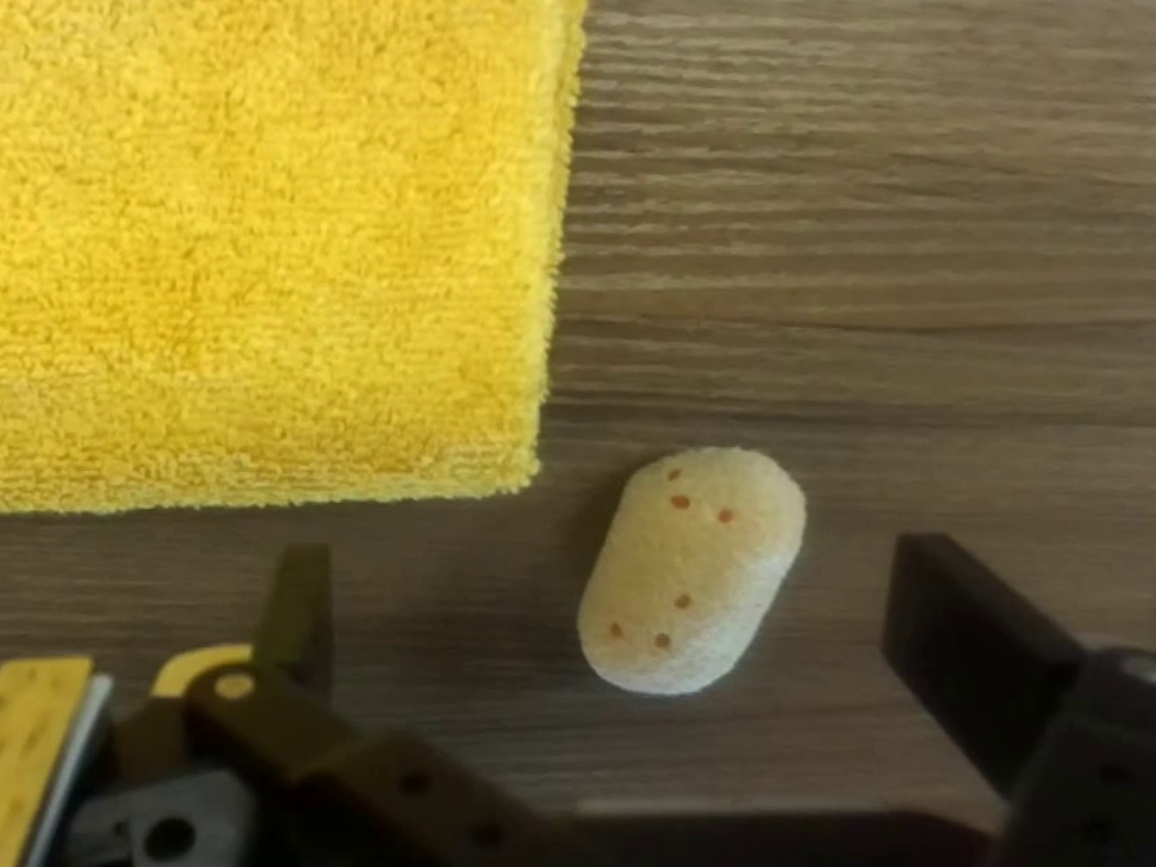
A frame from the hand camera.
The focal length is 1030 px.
Give an estimate of the overall length of the potato. Report lengths in centimetres. 6.0 cm
narrower than 6 cm, the potato? yep
What is the distance between the camera and the towel in centimetres? 20.6 cm
Straight-line distance, the potato at (x=711, y=517) to the towel at (x=63, y=234) in centimetres? 14.8 cm
